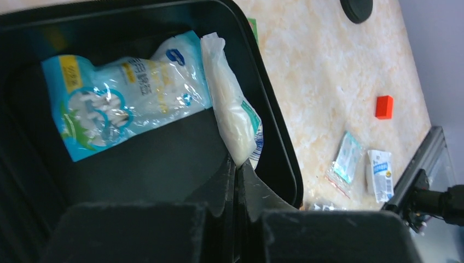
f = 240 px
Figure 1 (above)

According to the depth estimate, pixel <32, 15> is 151 millimeters from the camera.
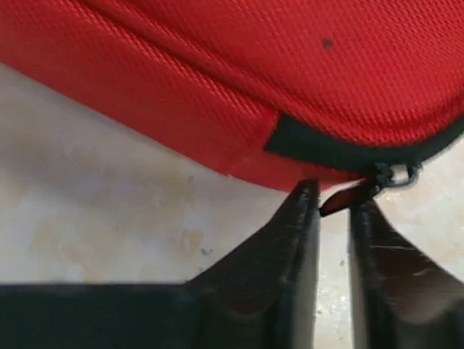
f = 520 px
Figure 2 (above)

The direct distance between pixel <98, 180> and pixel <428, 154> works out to 126 millimeters.
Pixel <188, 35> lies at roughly 120 millimeters from the camera.
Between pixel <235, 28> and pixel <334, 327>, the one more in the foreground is pixel <235, 28>.
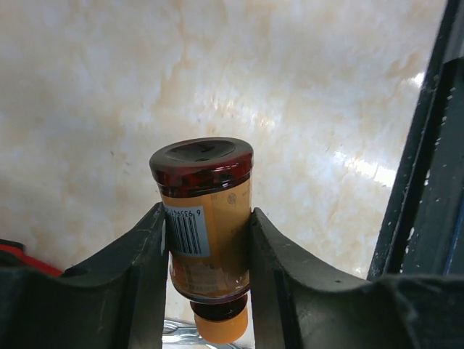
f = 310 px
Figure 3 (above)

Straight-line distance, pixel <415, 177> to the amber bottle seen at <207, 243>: 320 millimeters.
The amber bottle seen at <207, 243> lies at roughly 124 millimeters from the camera.
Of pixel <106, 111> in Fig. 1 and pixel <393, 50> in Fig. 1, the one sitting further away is pixel <393, 50> in Fig. 1.
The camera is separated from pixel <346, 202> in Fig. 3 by 322 millimeters.
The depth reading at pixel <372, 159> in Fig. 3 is 333 millimeters.
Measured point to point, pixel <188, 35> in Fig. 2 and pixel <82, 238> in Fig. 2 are 106 millimeters apart.
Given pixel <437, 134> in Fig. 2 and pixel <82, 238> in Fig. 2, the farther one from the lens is pixel <82, 238> in Fig. 2.
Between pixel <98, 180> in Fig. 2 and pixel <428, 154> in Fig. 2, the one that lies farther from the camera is pixel <98, 180> in Fig. 2.
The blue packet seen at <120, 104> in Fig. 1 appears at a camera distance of 226 millimeters.
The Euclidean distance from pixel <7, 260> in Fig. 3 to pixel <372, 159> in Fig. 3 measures 324 millimeters.
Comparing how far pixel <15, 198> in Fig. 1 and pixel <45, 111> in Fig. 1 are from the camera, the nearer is pixel <15, 198> in Fig. 1.
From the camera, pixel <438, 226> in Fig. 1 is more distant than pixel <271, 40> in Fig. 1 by 359 millimeters.
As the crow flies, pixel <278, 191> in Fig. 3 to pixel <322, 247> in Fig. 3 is 75 millimeters.
